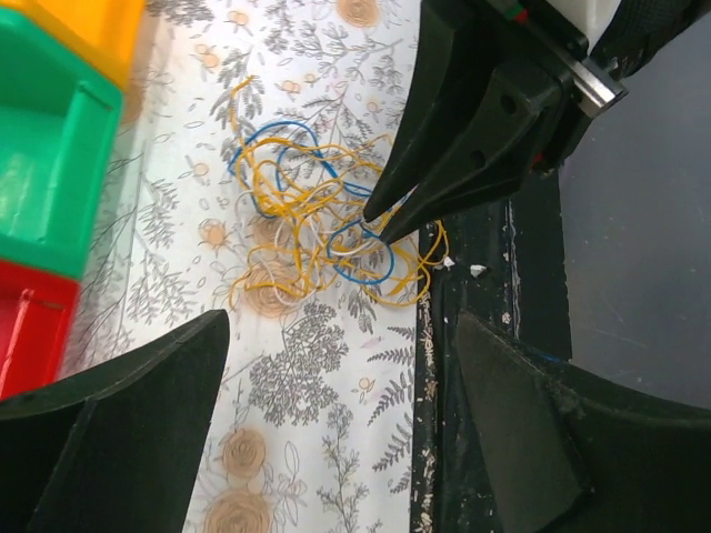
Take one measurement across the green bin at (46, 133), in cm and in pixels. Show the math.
Real span: about 12.3 cm
Opposite edges: (61, 44), (61, 273)
Apparent span = 273 - 44 = 229 px
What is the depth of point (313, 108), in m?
0.34
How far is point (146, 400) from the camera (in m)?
0.09
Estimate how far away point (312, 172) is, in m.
0.33
